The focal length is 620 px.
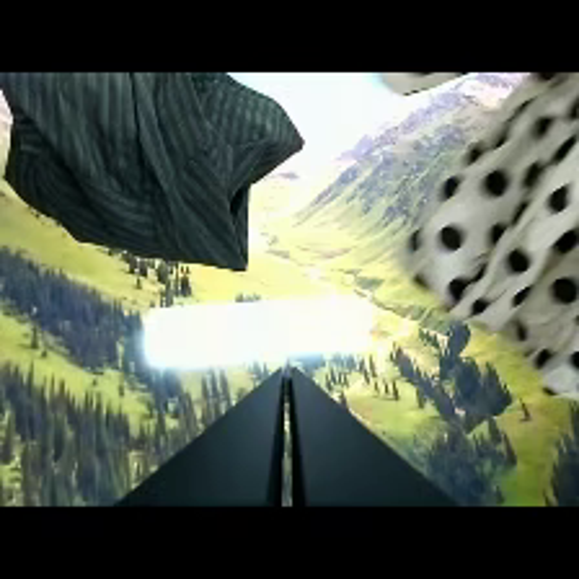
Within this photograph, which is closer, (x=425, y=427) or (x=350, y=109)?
(x=425, y=427)

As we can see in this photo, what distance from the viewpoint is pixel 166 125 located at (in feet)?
1.75

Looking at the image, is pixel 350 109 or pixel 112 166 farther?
pixel 350 109

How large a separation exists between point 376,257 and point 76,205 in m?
0.33

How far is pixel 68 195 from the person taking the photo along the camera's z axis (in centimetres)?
55.1

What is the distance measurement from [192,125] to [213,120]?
42 mm

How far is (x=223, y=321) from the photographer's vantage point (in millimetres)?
589

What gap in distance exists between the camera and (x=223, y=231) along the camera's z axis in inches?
22.85

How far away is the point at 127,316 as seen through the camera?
22.07 inches

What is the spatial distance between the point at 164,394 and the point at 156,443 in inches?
1.73

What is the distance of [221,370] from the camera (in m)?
0.56

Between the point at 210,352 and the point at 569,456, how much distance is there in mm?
353

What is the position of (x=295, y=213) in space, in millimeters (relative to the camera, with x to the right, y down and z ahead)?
(30, -98, 703)

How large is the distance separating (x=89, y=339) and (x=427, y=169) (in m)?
0.47

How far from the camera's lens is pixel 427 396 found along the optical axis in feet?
1.95

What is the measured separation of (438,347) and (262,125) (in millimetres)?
284

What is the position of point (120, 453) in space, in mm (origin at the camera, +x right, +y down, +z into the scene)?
(-119, 123, 496)

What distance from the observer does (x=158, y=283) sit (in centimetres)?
58.4

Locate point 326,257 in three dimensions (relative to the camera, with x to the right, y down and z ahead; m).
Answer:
(0.063, -0.047, 0.682)

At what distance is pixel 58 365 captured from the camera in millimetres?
521

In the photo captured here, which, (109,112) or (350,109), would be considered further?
(350,109)
